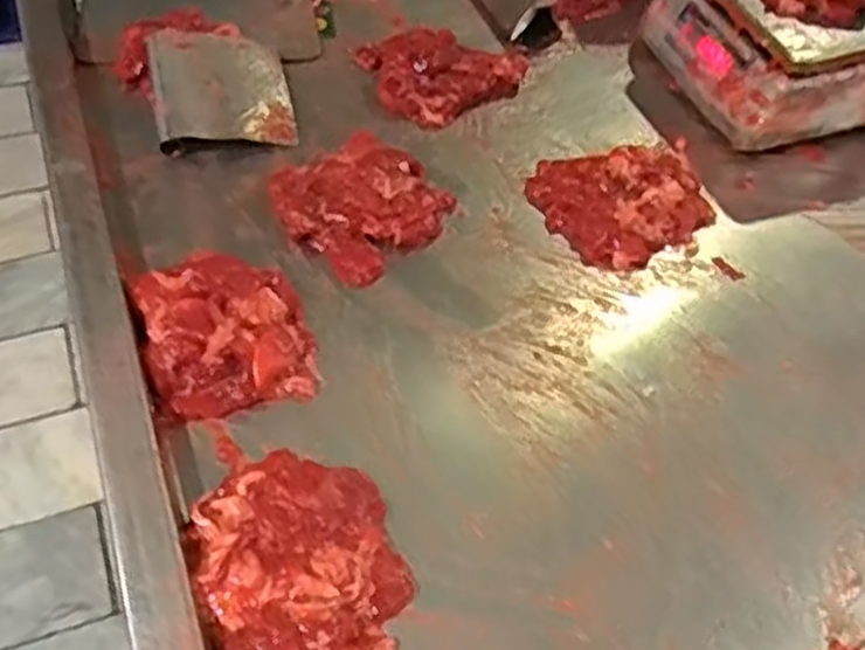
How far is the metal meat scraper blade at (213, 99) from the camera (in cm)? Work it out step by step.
Edges: (152, 90), (289, 90)
Actual span ≈ 13.4 cm
Span in pixels = 289 - 152 = 137 px
Focal length ≈ 900 px
Depth = focal length * actual span / span in pixels = 900 * 13.4 / 137 = 88.0 cm
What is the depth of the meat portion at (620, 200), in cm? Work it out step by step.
Edges: (531, 205), (711, 206)
Actual span ≈ 17.0 cm
Span in pixels = sqrt((711 - 531)^2 + (206 - 205)^2) = 180 px
Depth = focal length * actual span / span in pixels = 900 * 17.0 / 180 = 85.0 cm
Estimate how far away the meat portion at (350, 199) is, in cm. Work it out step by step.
Edges: (274, 171), (380, 277)
Actual span ≈ 13.5 cm
Span in pixels = sqrt((380 - 274)^2 + (277 - 171)^2) = 150 px
Depth = focal length * actual span / span in pixels = 900 * 13.5 / 150 = 81.0 cm
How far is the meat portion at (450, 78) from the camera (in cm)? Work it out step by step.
Edges: (382, 105), (522, 53)
Actual span ≈ 15.4 cm
Span in pixels = sqrt((522 - 382)^2 + (105 - 53)^2) = 149 px
Depth = focal length * actual span / span in pixels = 900 * 15.4 / 149 = 93.0 cm
